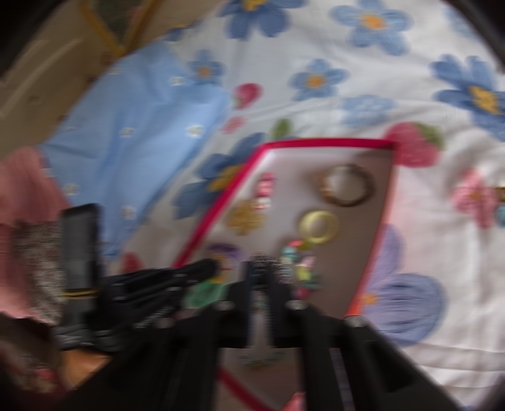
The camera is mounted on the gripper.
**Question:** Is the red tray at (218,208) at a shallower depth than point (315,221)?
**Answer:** no

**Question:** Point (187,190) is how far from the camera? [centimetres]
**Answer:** 42.4 centimeters

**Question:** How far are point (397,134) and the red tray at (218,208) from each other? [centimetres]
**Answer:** 30.2 centimeters

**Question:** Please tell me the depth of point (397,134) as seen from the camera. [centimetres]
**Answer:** 22.4 centimeters

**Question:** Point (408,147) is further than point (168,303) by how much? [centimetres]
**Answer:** 7.7 centimeters

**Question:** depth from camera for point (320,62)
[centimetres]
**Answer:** 34.6 centimeters

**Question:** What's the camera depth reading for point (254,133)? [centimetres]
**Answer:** 44.3 centimeters

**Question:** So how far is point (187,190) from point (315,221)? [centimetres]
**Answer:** 32.0 centimeters

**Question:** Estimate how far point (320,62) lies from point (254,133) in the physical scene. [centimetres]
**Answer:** 25.4 centimeters

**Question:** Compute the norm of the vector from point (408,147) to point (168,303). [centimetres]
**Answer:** 34.0 centimeters

